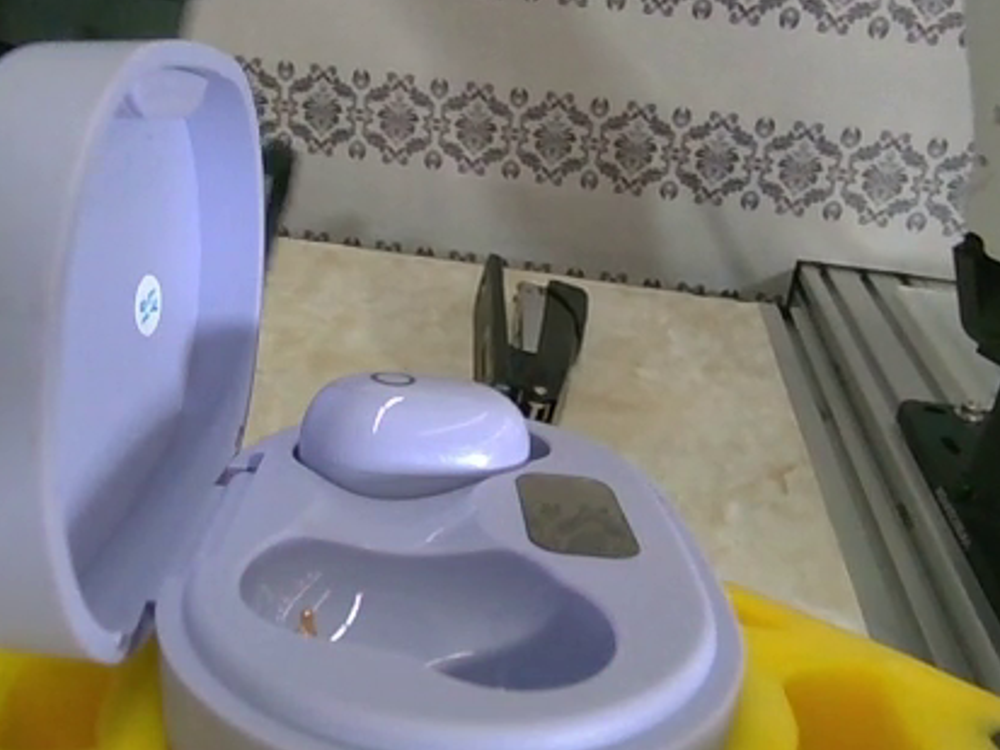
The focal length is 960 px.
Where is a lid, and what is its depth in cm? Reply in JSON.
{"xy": [148, 156], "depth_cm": 7.8}
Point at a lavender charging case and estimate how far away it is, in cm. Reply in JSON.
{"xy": [487, 664], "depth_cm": 6.3}
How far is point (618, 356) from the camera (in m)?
0.550
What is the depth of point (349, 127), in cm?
73.4
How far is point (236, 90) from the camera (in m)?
0.082
